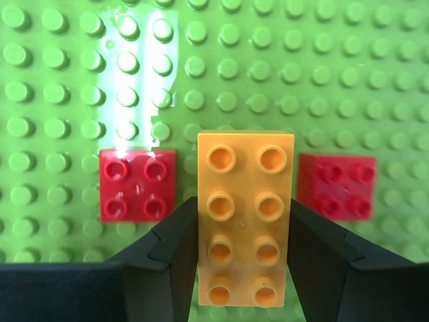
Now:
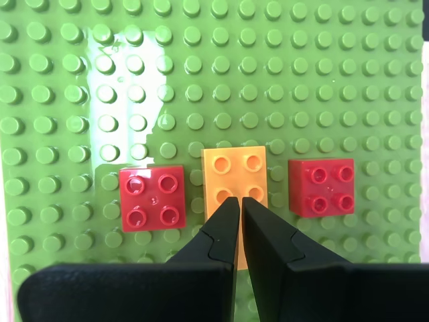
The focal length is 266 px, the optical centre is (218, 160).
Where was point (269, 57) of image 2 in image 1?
[287, 30]
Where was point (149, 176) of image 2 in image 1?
[134, 160]
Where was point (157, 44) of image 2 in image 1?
[155, 5]
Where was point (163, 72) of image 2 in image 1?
[161, 39]
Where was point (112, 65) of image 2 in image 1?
[101, 26]
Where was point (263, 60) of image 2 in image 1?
[280, 32]
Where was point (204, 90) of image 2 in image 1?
[207, 64]
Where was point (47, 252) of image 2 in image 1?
[18, 237]
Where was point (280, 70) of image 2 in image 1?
[299, 47]
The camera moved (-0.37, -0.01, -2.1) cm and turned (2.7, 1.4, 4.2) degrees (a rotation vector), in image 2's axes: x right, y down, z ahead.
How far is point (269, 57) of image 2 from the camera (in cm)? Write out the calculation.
In image 1: (287, 30)
Lens distortion: small
Corrected for the turn = (287, 30) rotated by (-2.7, -1.4, -4.2) degrees = (270, 42)
Disparity in y = 42 − 57 = -15 px
Pixels from centre = 42 − 160 = -118 px
Depth = (focal length × move down − pixels from centre × move ahead) / disparity = (266 × (-0.01) − (-118) × (-2.1)) / (-15) = (-2.66 − 247.8) / (-15) = -250.46 / (-15) = 16.7 cm
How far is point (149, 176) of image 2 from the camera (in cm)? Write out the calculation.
In image 1: (134, 160)
Lens distortion: small
Corrected for the turn = (134, 160) rotated by (-2.7, -1.4, -4.2) degrees = (127, 179)
Disparity in x = 127 − 149 = -22 px
Pixels from centre = 127 − 218 = -91 px
Depth = (focal length × move right − pixels from centre × move ahead) / disparity = (266 × (-0.37) − (-91) × (-2.1)) / (-22) = (-98.42 − 191.1) / (-22) = -289.52 / (-22) = 13.2 cm
